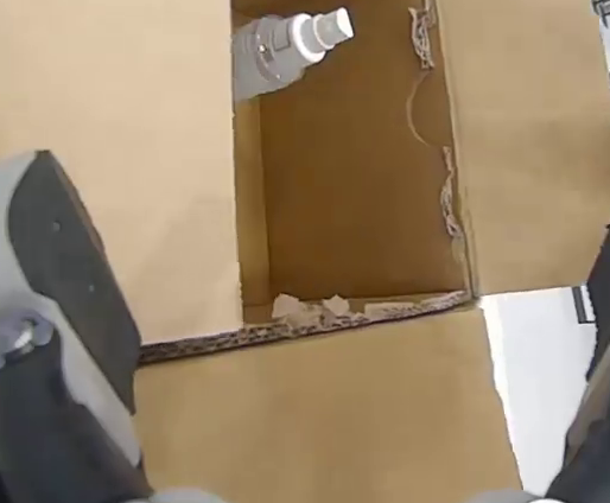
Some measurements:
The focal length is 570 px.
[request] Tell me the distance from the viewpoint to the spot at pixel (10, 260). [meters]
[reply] About 0.086 meters
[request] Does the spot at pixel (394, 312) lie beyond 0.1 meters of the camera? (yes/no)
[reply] Yes
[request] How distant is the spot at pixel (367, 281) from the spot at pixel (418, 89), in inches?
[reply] About 5.0 inches
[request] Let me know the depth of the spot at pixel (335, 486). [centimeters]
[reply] About 22.3 centimeters
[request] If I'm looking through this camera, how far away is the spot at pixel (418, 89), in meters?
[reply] About 0.347 meters
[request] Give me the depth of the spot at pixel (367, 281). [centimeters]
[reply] About 37.3 centimeters
